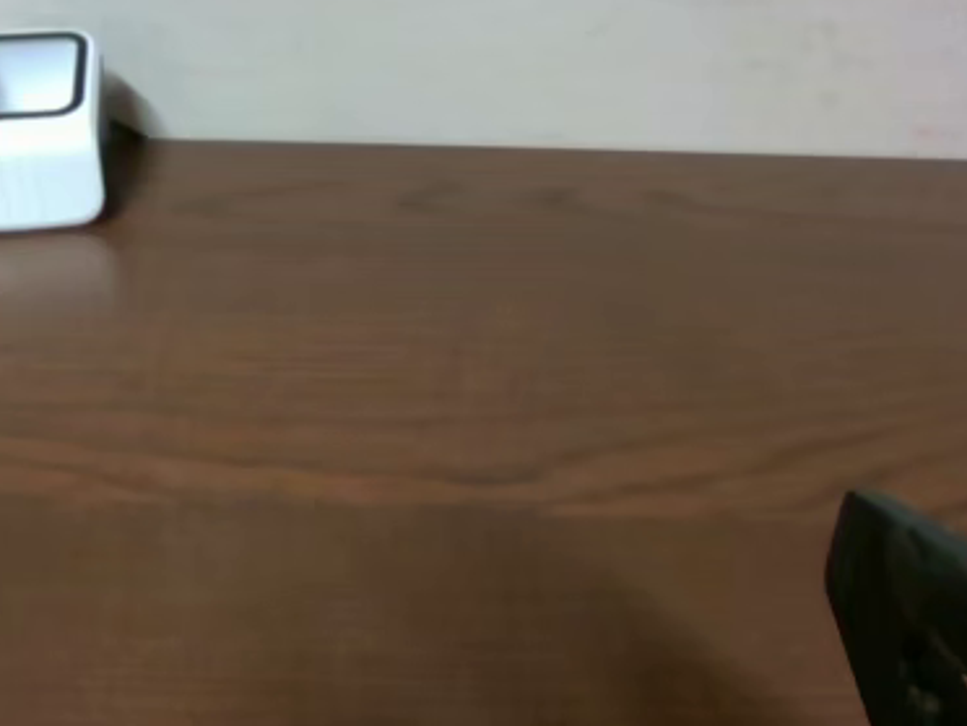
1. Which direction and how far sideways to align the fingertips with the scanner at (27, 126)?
left by 20.0 cm
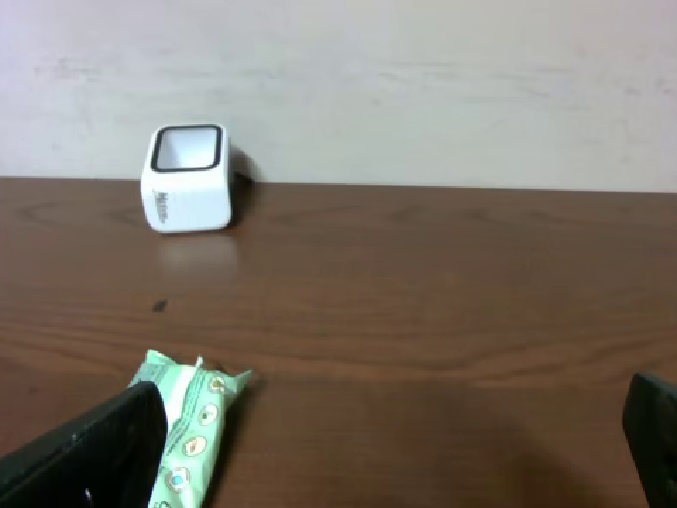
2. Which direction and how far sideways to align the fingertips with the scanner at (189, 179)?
left by 19.9 cm
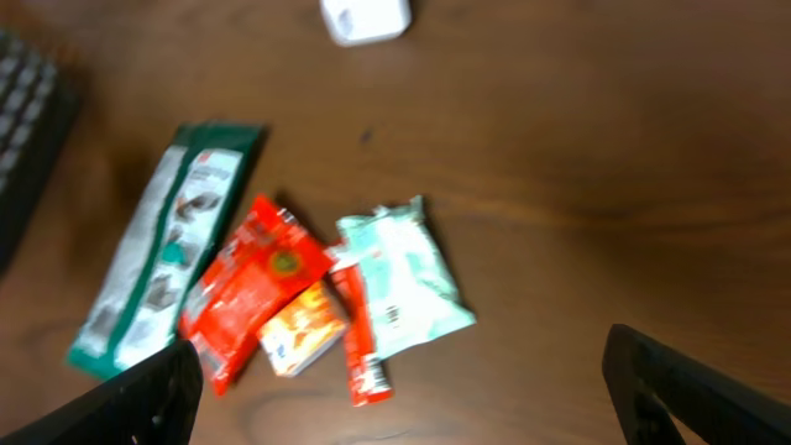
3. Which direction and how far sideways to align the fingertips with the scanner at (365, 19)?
left by 3.3 cm
